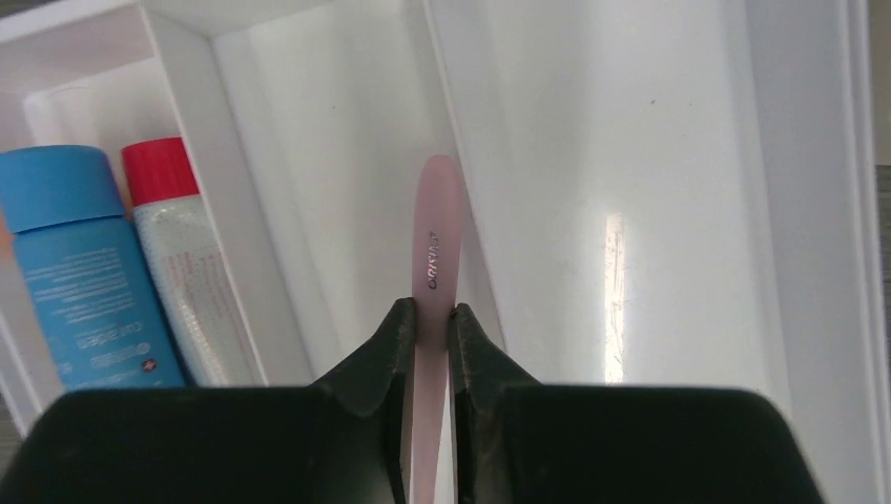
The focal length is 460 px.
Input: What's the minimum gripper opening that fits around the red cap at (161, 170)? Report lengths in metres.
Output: 0.020 metres.
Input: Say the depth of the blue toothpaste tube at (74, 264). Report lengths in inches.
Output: 5.1 inches.
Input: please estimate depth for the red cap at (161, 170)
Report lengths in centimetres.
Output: 14.4 centimetres.
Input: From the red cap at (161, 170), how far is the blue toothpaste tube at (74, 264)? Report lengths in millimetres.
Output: 37 millimetres.
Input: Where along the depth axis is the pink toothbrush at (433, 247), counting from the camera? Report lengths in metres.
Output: 0.138 metres.
